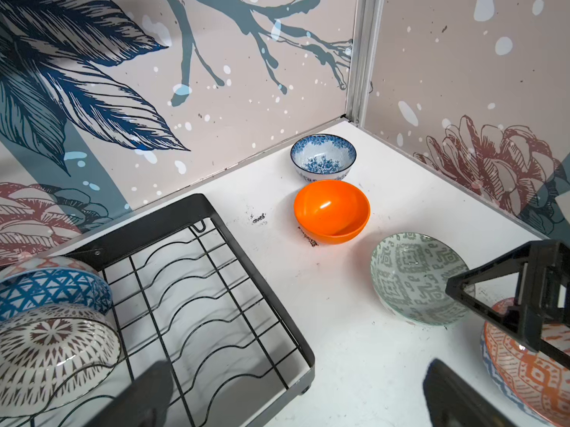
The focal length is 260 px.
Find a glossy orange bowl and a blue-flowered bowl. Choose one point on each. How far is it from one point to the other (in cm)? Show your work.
Glossy orange bowl: pixel (331, 204), depth ≈ 41.8 cm
Blue-flowered bowl: pixel (323, 155), depth ≈ 51.8 cm
Offset in the image plane ≈ 10.0 cm
Depth offset = 51.8 − 41.8 = 10.0 cm
Total distance = √(offset in the image plane² + depth offset²) = √(10.0² + 10.0²) = 14.1 cm
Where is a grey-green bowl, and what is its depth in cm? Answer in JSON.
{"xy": [415, 263], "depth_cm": 36.0}
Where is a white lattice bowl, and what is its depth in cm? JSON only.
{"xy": [48, 356], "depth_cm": 28.0}
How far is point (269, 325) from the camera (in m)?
0.31
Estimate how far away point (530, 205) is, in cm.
46.6
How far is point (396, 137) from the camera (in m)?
0.64
